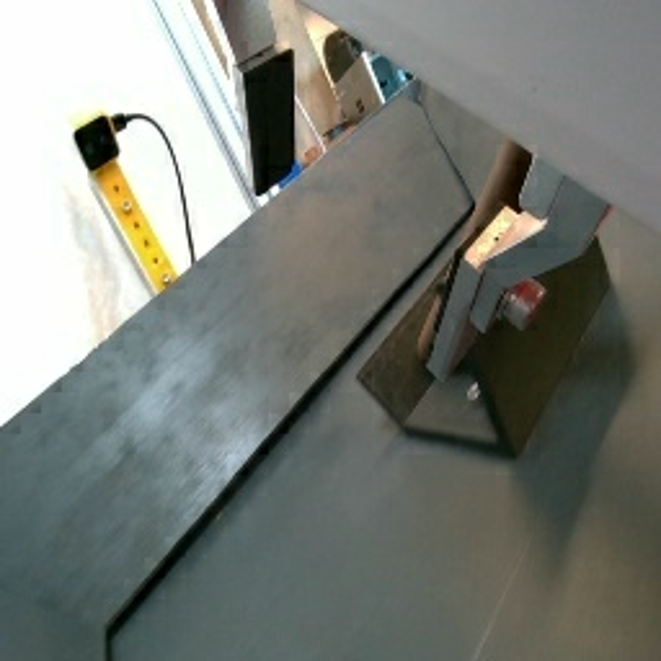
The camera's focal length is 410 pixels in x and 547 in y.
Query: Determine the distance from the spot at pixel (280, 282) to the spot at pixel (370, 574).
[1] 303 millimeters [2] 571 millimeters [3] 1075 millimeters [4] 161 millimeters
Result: [1]
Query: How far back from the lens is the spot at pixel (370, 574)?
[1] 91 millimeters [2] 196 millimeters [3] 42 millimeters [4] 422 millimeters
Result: [2]
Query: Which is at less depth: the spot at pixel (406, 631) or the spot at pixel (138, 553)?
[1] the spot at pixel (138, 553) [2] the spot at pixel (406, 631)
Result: [2]
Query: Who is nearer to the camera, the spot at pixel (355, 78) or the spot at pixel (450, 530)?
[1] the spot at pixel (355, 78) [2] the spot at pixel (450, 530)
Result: [2]
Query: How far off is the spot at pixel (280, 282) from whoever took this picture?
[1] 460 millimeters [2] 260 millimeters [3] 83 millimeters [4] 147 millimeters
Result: [1]
